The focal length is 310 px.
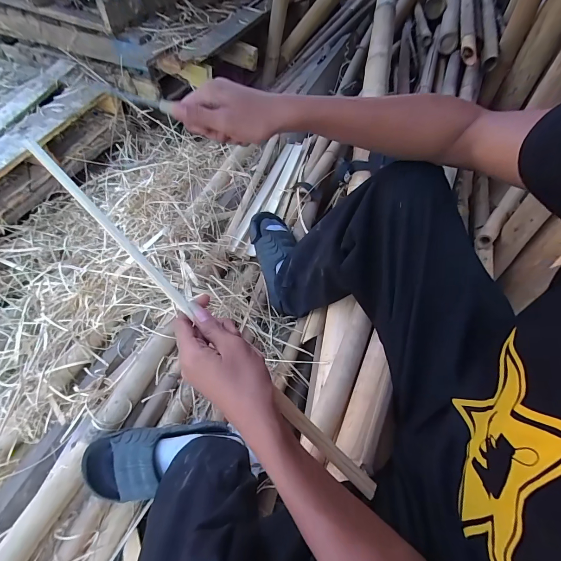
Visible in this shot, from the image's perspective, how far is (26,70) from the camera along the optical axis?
1.146 meters

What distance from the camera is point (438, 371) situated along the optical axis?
43.0 centimetres

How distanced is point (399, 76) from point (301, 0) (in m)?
0.516

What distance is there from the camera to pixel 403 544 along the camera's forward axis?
0.269 m

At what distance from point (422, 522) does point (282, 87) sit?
1414 mm

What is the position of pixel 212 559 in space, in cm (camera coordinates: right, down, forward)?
(-5.2, 21.3, 24.0)

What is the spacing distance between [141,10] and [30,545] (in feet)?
4.674

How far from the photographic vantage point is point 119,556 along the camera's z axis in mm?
533

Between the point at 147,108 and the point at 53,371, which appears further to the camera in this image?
the point at 147,108

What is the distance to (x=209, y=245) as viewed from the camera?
2.537ft

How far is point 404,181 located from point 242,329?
47.0 cm

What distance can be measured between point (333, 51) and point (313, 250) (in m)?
1.131

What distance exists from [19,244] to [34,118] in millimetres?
410

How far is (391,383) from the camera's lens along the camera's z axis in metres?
0.467

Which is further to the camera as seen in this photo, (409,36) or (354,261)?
(409,36)

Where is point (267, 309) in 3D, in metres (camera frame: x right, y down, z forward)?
(-0.031, 0.069, 0.747)

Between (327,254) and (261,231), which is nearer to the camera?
(327,254)

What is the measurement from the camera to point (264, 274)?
0.767 meters

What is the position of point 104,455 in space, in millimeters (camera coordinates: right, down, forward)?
(-306, 304, 545)

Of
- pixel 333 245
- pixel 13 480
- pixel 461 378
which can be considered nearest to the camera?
pixel 461 378

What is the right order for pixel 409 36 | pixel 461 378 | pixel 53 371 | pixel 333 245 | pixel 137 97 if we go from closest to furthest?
pixel 461 378 < pixel 333 245 < pixel 53 371 < pixel 137 97 < pixel 409 36

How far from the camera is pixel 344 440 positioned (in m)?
0.427

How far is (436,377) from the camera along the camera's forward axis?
42.8cm
